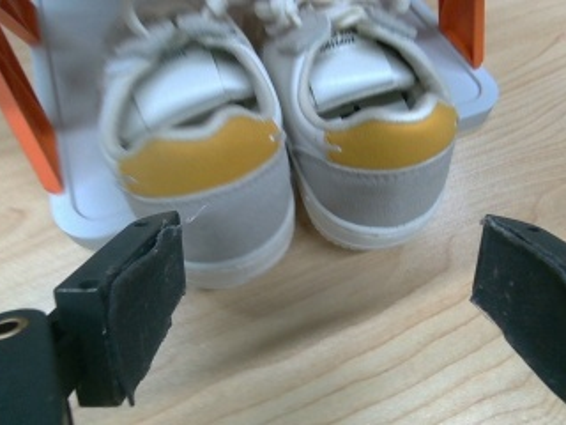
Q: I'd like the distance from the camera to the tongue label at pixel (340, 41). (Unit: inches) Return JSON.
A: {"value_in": 6.0}
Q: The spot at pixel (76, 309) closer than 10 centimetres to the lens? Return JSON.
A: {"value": true}
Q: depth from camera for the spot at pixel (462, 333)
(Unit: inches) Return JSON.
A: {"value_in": 6.3}
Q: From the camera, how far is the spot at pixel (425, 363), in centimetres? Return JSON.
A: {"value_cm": 15.6}
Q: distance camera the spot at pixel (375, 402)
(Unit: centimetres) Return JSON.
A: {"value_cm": 14.9}
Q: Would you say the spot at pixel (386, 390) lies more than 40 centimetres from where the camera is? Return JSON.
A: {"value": false}
